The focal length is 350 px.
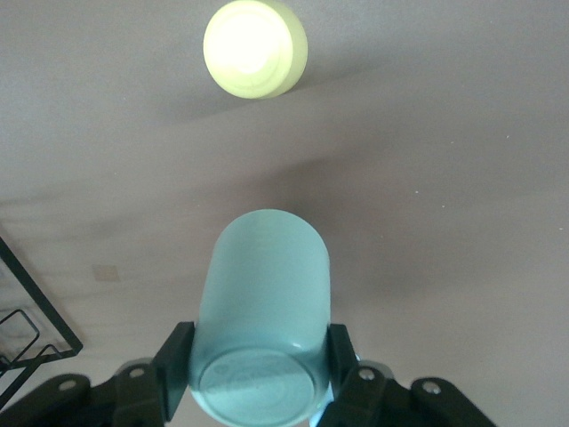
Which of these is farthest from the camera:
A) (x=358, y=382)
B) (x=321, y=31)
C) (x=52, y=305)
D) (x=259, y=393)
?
(x=52, y=305)

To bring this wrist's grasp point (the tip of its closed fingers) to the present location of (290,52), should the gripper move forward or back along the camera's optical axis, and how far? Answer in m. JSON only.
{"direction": "forward", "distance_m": 0.050}

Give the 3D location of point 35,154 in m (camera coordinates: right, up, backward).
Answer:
(-0.248, 0.060, -0.336)

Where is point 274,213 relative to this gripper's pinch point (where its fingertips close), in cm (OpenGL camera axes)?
(0.4, 6.0, -2.9)

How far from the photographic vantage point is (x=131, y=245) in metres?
0.378

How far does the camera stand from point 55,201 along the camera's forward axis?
0.358 metres

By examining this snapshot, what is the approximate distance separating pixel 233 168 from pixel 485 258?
28.2 cm

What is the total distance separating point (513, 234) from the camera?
1.155 ft

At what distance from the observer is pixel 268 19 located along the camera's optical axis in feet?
0.669

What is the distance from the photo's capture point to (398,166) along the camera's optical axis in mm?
326

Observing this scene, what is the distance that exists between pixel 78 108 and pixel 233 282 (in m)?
0.268

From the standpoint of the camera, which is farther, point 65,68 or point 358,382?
point 65,68

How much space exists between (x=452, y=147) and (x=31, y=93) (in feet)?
1.276

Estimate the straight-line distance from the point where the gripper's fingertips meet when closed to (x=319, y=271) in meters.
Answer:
0.042

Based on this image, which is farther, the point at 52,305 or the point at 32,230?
the point at 52,305

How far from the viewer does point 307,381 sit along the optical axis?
128 mm

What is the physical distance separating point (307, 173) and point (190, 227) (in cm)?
13.6

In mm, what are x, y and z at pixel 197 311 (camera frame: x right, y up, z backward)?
(-108, -118, -417)

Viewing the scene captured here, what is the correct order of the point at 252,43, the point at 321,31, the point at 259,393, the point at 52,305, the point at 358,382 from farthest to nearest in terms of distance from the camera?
the point at 52,305 → the point at 321,31 → the point at 252,43 → the point at 259,393 → the point at 358,382

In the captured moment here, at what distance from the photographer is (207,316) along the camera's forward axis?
0.141 meters

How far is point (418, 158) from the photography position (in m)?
0.322

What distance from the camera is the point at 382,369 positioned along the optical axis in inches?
4.63

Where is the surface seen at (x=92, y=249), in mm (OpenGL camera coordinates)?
(-218, -39, -382)

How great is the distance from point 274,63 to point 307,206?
6.36 inches

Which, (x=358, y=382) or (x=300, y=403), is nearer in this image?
(x=358, y=382)

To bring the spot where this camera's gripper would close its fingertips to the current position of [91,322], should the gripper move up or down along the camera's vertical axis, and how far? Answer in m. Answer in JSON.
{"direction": "down", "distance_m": 0.076}

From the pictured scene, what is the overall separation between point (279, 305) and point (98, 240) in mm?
317
